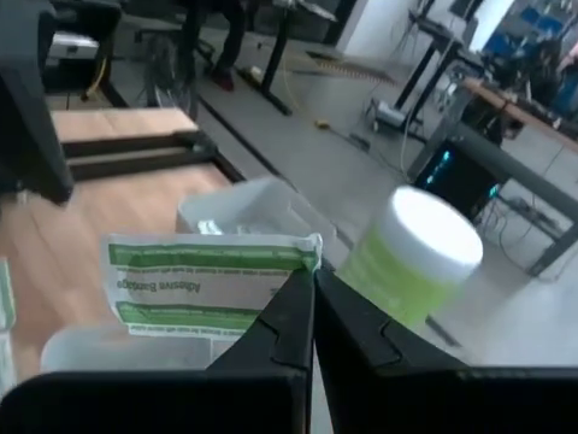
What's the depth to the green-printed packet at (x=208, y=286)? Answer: about 0.4 feet
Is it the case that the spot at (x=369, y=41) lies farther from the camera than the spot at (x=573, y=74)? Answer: yes
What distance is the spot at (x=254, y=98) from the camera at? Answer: about 10.6 feet
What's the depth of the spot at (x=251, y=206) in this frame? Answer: about 2.0 feet
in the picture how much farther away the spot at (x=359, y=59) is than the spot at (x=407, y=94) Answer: about 4.8 feet
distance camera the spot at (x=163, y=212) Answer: about 1.8 feet
